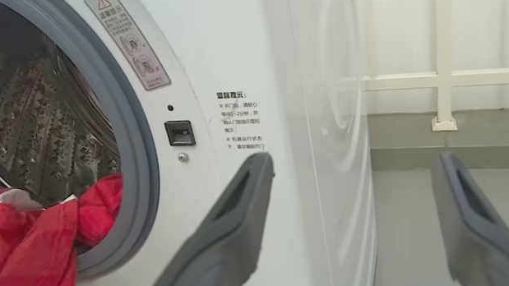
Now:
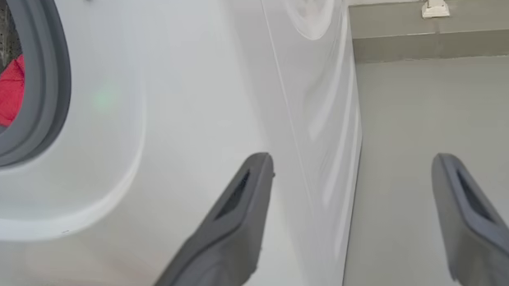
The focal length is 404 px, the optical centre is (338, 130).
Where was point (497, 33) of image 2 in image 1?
[502, 148]
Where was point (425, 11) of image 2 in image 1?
[435, 125]
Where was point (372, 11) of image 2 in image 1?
[386, 121]
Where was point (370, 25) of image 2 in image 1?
[385, 136]
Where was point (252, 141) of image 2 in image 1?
[299, 274]
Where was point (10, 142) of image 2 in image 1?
[90, 260]
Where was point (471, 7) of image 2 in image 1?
[477, 122]
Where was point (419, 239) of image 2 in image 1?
out of view
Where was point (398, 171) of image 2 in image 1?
[412, 282]
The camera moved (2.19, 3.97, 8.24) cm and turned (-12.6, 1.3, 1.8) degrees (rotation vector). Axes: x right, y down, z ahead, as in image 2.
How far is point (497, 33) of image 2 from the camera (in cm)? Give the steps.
Match in image 1: (502, 148)
Lens distortion: small
Corrected for the turn = (502, 148) rotated by (12.6, -1.3, -1.8) degrees = (493, 54)
Disparity in y = 54 − 33 = 21 px
Pixels from centre = 54 − 130 = -76 px
Depth = (focal length × move down − pixels from centre × move ahead) / disparity = (404 × 3.97 − (-76) × 8.24) / 21 = (1603.88 − (-626.24)) / 21 = 2230.12 / 21 = 106.2 cm
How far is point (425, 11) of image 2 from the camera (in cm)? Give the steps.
Match in image 1: (435, 125)
Lens distortion: small
Corrected for the turn = (435, 125) rotated by (12.6, -1.3, -1.8) degrees = (426, 32)
Disparity in y = 32 − 11 = 21 px
Pixels from centre = 32 − 130 = -98 px
Depth = (focal length × move down − pixels from centre × move ahead) / disparity = (404 × 3.97 − (-98) × 8.24) / 21 = (1603.88 − (-807.52)) / 21 = 2411.4 / 21 = 114.8 cm
